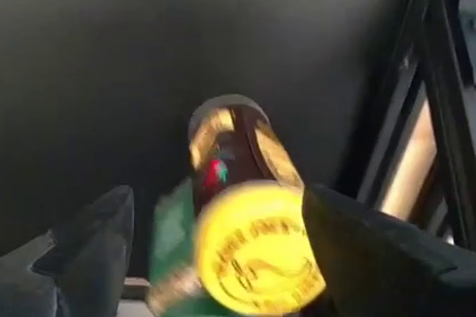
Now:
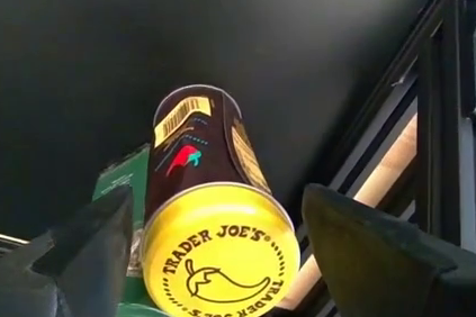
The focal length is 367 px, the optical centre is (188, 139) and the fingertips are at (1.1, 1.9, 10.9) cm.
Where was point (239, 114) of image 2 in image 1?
[264, 116]
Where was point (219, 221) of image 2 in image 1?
[253, 218]
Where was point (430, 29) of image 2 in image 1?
[419, 11]
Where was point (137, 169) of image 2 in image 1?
[186, 196]
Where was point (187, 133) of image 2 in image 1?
[215, 142]
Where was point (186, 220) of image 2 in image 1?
[225, 222]
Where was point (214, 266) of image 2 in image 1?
[259, 266]
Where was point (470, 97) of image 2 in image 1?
[467, 67]
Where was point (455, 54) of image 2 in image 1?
[445, 28]
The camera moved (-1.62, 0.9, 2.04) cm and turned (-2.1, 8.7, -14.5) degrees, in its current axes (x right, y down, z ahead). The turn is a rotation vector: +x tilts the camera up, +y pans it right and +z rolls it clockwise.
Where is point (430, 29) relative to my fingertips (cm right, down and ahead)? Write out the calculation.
Match in image 1: (419, 11)
Lens distortion: small
Corrected for the turn = (419, 11) rotated by (2.1, -8.7, 14.5) degrees = (373, 58)
Parallax in x = 373 - 430 = -57 px
Pixels from centre = 373 - 188 = 185 px
Depth = (focal length · move right - pixels from centre · move ahead) / parallax = (367 · (-1.62) - 185 · 2.04) / (-57) = (-594.54 - 377.4) / (-57) = -971.94 / (-57) = 17.1 cm
Right of the camera ≈ 11.5 cm
Down from the camera ≈ -5.2 cm
From the fingertips = (right, down, depth) - fingertips = (11.5, -5.2, 17.1) - (1.1, 1.9, 10.9) = (10.4, -7.1, 6.2) cm
Would closing now pinch that exact spot? no
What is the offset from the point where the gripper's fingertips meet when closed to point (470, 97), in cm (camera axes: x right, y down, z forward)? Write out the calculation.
Match in image 1: (467, 67)
Lens distortion: small
Corrected for the turn = (467, 67) rotated by (2.1, -8.7, 14.5) degrees = (398, 120)
Parallax in x = 398 - 470 = -72 px
Pixels from centre = 398 - 188 = 210 px
Depth = (focal length · move right - pixels from centre · move ahead) / parallax = (367 · (-1.62) - 210 · 2.04) / (-72) = (-594.54 - 428.4) / (-72) = -1022.94 / (-72) = 14.2 cm
Right of the camera ≈ 11.1 cm
Down from the camera ≈ -1.6 cm
From the fingertips = (right, down, depth) - fingertips = (11.1, -1.6, 14.2) - (1.1, 1.9, 10.9) = (10.0, -3.5, 3.3) cm
Would closing now pinch that exact spot? no
